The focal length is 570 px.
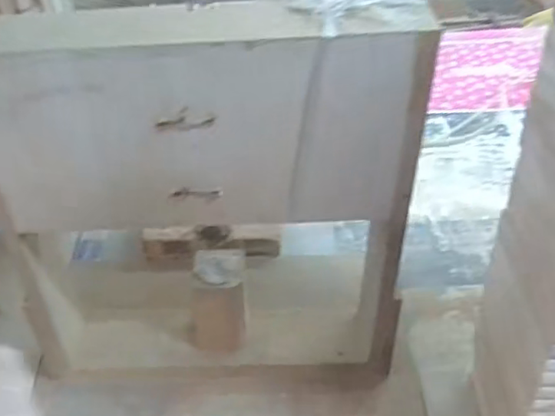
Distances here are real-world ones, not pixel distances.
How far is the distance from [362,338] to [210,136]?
0.335m

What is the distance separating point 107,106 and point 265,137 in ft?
0.427

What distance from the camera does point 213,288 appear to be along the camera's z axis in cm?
62.7

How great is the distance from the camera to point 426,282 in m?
0.832

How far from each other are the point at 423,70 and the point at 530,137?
0.115m

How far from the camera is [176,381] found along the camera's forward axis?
66.5cm

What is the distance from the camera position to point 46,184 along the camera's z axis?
1.604 ft

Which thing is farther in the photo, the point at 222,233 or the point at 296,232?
the point at 296,232

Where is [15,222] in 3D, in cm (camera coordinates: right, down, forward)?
(-24.4, 1.3, 51.5)

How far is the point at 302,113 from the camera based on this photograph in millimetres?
464

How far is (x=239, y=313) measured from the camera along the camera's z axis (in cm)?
65.8

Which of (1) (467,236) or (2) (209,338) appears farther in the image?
(1) (467,236)

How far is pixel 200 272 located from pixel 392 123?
273 millimetres

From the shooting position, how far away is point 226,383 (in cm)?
67.4

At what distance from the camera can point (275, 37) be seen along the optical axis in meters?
0.425

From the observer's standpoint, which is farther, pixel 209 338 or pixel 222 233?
pixel 209 338

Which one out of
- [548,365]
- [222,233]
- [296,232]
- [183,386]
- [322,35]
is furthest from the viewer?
[296,232]

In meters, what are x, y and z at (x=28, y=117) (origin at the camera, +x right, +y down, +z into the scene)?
(-0.198, -0.072, 0.445)

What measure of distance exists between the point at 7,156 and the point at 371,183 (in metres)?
0.313

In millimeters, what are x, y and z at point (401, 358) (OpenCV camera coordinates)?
(150, 184, 707)

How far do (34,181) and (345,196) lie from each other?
0.274 m

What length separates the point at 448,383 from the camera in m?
0.702

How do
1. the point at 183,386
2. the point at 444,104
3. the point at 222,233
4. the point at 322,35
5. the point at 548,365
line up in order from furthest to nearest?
the point at 444,104 → the point at 183,386 → the point at 222,233 → the point at 548,365 → the point at 322,35
